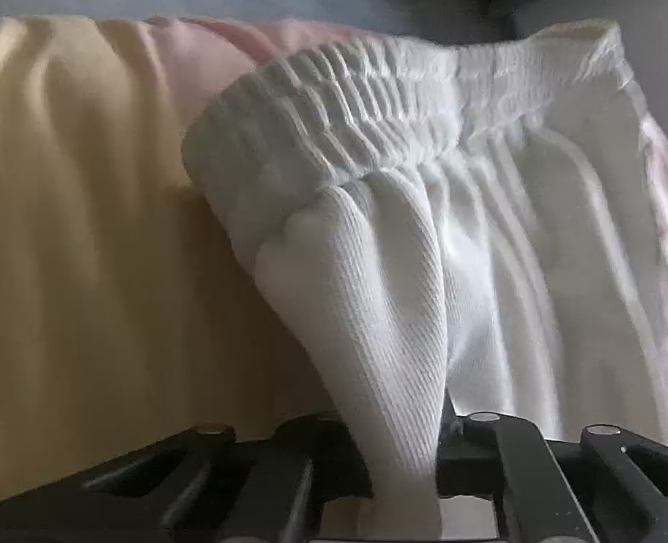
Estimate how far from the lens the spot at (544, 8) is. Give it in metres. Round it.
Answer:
1.70 m
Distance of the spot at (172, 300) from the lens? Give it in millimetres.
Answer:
162 mm
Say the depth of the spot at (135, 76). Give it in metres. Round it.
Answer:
0.18 m
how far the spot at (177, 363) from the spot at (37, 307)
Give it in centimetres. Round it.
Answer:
5 cm
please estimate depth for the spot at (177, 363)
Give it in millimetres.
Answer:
160 mm
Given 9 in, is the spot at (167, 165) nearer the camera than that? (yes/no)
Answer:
Yes
